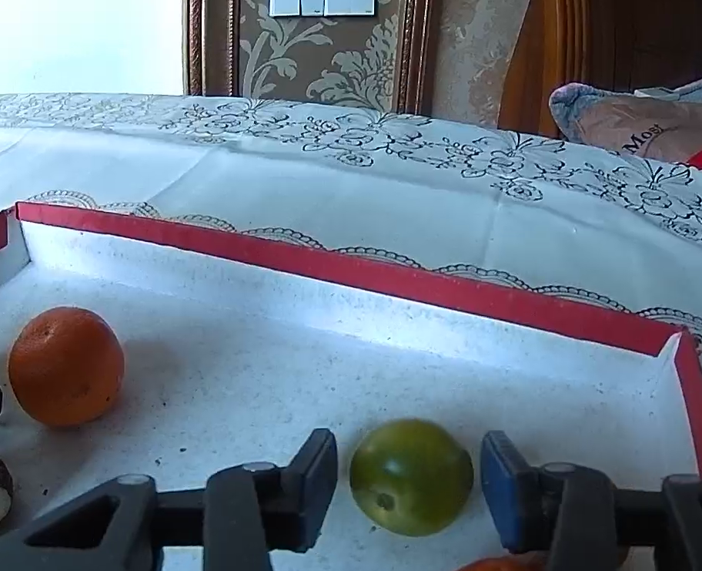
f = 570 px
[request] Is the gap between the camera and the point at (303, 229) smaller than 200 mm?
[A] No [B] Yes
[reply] [A] No
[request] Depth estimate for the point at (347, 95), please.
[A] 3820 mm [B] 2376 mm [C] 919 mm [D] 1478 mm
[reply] [C] 919 mm
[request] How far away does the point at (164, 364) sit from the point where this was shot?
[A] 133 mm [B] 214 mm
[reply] [B] 214 mm
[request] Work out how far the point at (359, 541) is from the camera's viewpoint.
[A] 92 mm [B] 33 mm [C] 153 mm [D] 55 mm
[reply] [C] 153 mm
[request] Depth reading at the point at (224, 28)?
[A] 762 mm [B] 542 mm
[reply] [A] 762 mm
